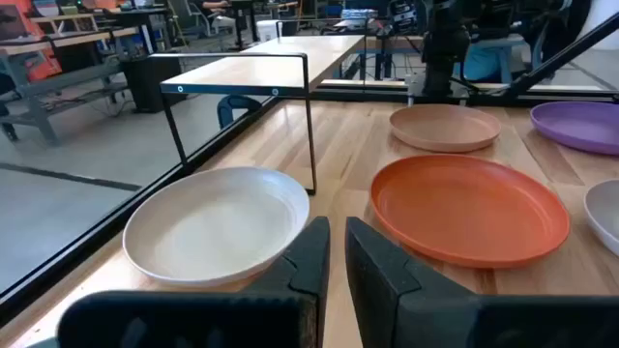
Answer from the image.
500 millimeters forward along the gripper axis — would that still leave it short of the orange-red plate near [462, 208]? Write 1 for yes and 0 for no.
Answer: 0
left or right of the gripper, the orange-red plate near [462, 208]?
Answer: right
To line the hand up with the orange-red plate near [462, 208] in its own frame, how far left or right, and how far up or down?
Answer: right: 171 millimeters / down: 108 millimeters
